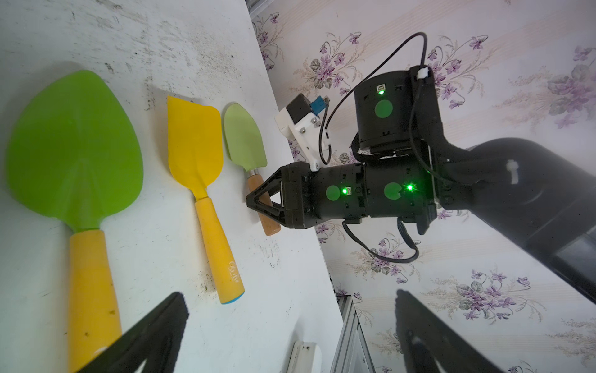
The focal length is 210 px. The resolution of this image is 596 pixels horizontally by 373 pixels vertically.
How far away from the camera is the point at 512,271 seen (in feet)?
1.41

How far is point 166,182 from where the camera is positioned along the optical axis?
0.21 metres

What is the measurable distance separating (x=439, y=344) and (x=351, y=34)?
521mm

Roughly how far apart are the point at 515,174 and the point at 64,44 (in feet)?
1.16

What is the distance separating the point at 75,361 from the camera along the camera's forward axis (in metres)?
0.12

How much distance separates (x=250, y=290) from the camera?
0.886 ft

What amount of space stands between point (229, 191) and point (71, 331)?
17.7cm

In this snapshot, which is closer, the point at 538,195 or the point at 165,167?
the point at 538,195

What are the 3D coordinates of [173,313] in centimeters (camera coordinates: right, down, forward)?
(-5.0, 5.0, 8.6)

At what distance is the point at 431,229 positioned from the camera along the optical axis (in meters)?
0.47

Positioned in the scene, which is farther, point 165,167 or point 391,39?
point 391,39

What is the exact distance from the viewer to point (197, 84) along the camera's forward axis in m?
0.27

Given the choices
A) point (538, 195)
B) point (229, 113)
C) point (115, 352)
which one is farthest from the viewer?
point (229, 113)

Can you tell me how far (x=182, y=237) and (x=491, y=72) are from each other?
21.77 inches

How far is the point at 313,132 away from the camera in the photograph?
255 mm

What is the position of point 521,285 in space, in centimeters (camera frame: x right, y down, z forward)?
(46.7, 19.6, 42.8)

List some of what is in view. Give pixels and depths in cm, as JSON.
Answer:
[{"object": "bright green plastic shovel", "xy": [73, 145], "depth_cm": 14.9}]

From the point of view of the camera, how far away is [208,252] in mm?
218
